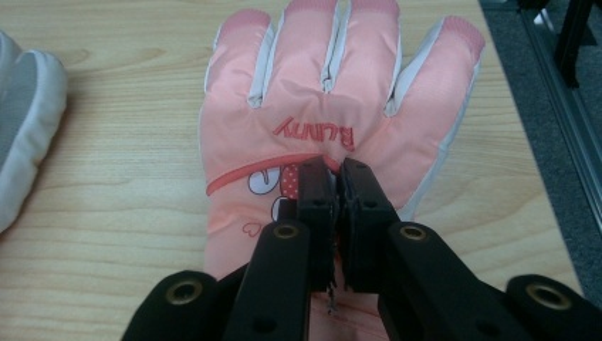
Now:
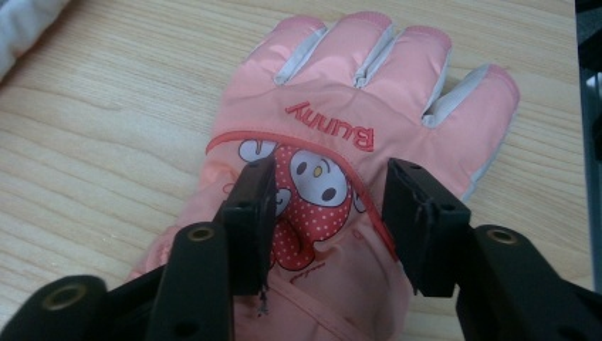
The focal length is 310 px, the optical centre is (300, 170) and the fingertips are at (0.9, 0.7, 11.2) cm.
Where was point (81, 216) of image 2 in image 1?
[125, 274]
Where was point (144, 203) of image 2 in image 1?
[171, 248]
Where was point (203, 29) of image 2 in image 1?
[175, 95]
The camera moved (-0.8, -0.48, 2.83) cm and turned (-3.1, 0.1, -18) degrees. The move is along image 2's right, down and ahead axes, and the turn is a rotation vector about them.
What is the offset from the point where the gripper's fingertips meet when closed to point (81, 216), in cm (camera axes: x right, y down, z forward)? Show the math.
Same point in image 1: (125, 274)
Lens distortion: small
Corrected for the turn = (125, 274) rotated by (3.1, -0.1, 18) degrees = (106, 198)
Disparity in x = 106 - 81 = 25 px
Pixels from centre = 106 - 300 = -194 px
Depth = (focal length * move right - pixels from centre * move ahead) / disparity = (310 * (-0.8) - (-194) * 2.83) / 25 = (-248 - (-549.02)) / 25 = 301.02 / 25 = 12.0 cm
Right of the camera = (x - centre x) * depth / focal length = (81 - 300) * 12.0 / 310 = -8.5 cm
Down from the camera = (y - centre y) * depth / focal length = (216 - 170) * 12.0 / 310 = 1.8 cm
Offset = (right, down, depth) - fingertips = (-8.5, 1.8, 12.0) - (0.9, 0.7, 11.2) = (-9.4, 1.1, 0.8) cm
Between the fingers? no
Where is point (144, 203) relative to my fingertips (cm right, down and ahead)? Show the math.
Same point in image 1: (171, 248)
Lens distortion: small
Corrected for the turn = (171, 248) rotated by (3.1, -0.1, 18) degrees = (156, 188)
Disparity in y = 188 - 203 = -15 px
Pixels from centre = 188 - 170 = 18 px
Depth = (focal length * move down - pixels from centre * move ahead) / disparity = (310 * (-0.48) - 18 * 2.83) / (-15) = (-148.8 - 50.94) / (-15) = -199.74 / (-15) = 13.3 cm
Right of the camera = (x - centre x) * depth / focal length = (144 - 300) * 13.3 / 310 = -6.7 cm
Down from the camera = (y - centre y) * depth / focal length = (203 - 170) * 13.3 / 310 = 1.4 cm
Offset = (right, down, depth) - fingertips = (-6.7, 1.4, 13.3) - (0.9, 0.7, 11.2) = (-7.6, 0.7, 2.1) cm
Between the fingers? no
